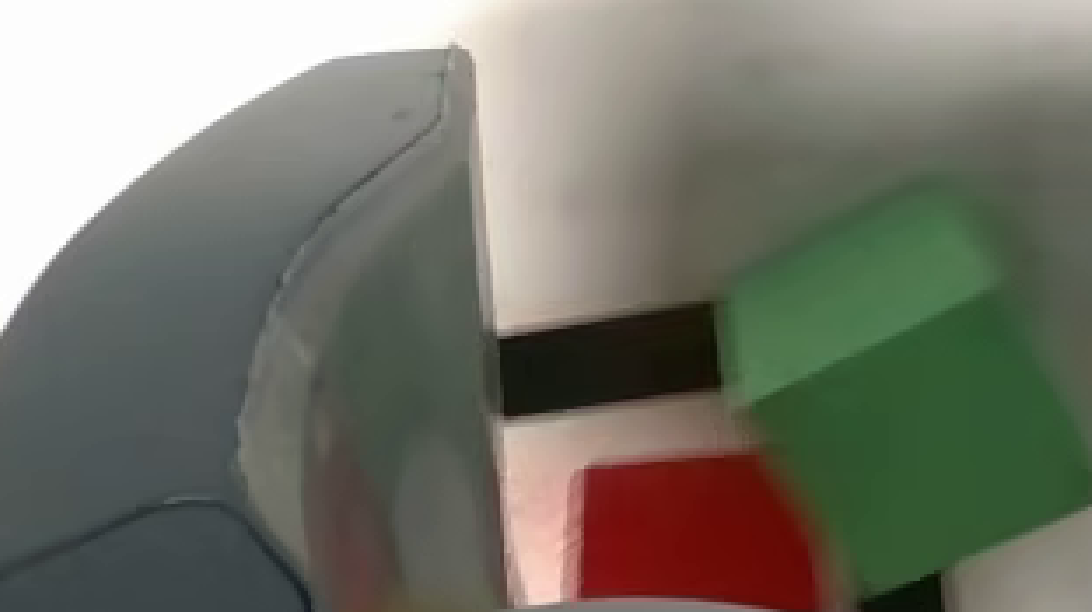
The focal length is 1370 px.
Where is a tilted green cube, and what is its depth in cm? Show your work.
Pixel: (911, 389)
Endpoints: (816, 234), (976, 554)
Size in pixels = √((976 - 816)² + (554 - 234)²) = 358 px
Actual size ≈ 5.4 cm
Distance = focal length · actual size / size in pixels = 1370 · 5.4 / 358 = 20.7 cm
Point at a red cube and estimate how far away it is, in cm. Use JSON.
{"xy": [684, 529], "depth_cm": 23.1}
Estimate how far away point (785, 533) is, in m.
0.23
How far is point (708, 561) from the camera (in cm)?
22.5
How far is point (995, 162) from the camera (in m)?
0.22
